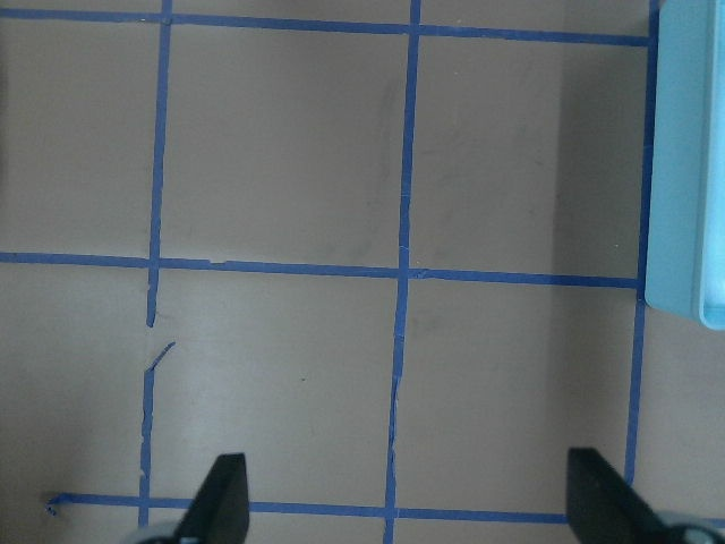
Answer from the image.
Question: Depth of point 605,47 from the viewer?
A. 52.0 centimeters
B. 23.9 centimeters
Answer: A

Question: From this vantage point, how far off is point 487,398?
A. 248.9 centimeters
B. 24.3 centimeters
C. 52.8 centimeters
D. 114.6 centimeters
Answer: C

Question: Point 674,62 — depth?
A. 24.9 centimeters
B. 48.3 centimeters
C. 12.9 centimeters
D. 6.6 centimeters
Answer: B

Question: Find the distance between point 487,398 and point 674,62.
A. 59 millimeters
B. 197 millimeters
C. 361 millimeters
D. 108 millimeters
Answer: C

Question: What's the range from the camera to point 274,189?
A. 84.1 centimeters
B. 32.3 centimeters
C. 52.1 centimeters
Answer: C

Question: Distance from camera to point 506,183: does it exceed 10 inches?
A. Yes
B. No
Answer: A

